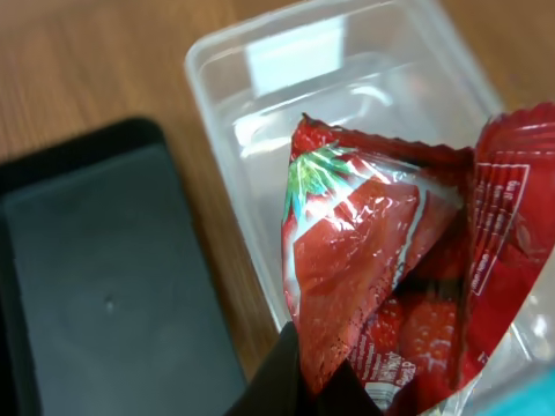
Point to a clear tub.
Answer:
[282,58]

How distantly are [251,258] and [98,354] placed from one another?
142mm

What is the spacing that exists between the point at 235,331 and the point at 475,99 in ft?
0.830

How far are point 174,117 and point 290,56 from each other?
131mm

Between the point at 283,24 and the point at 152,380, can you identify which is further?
the point at 152,380

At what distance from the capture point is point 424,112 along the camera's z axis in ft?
1.120

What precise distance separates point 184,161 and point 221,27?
0.504 feet

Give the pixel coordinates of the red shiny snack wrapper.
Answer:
[422,254]

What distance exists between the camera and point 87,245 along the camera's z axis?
0.335m

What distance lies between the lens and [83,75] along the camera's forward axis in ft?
1.269

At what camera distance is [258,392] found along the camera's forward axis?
0.202 ft

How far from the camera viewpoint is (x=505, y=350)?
0.936ft

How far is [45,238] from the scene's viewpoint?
13.37 inches

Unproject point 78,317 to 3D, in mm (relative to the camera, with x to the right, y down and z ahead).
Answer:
(-162, 89, 318)

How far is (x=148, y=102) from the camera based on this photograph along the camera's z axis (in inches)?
14.69

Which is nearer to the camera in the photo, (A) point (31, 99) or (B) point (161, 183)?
(B) point (161, 183)

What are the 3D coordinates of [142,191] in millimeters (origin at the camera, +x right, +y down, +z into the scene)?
(-119, -15, 345)

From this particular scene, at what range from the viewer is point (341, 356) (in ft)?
0.225

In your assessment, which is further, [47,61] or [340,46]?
[47,61]
